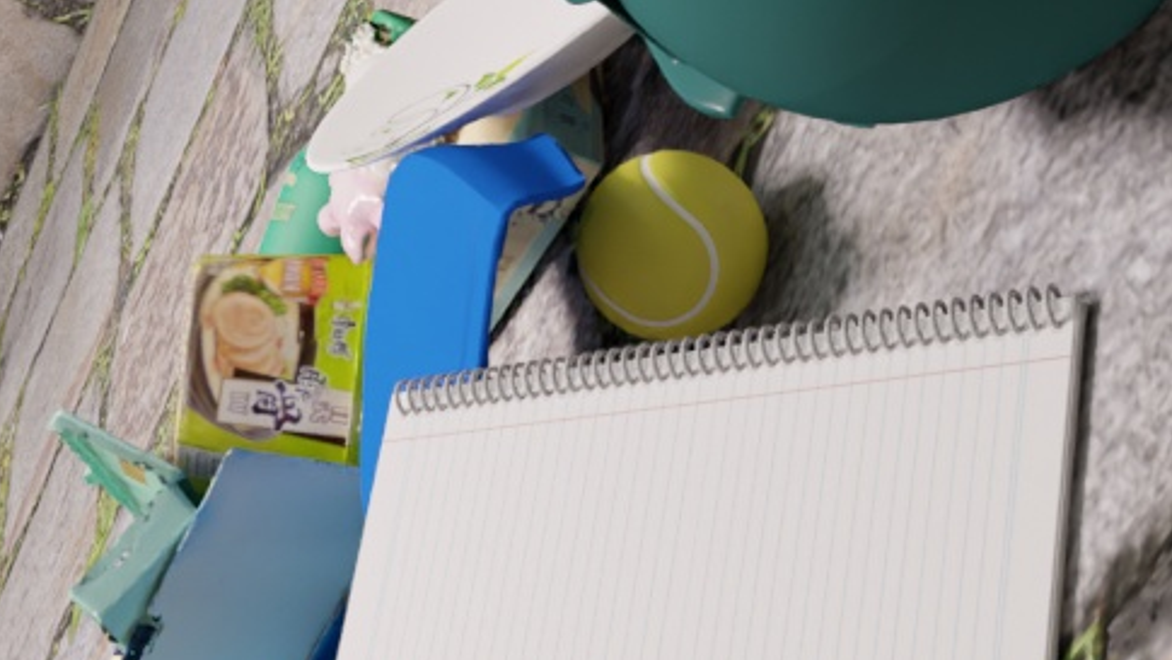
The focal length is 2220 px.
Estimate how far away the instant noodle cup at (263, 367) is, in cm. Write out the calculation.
Endpoints: (205, 256), (205, 481)
Real size ≈ 10.8 cm
Apparent size = 481 - 256 = 225 px
Depth = focal length * real size / apparent size = 2220 * 10.8 / 225 = 106.6 cm
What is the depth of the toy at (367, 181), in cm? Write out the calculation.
Endpoints: (379, 28), (345, 255)
Real size ≈ 10.7 cm
Apparent size = sqrt((379 - 345)^2 + (255 - 28)^2) = 230 px
Depth = focal length * real size / apparent size = 2220 * 10.7 / 230 = 103.3 cm
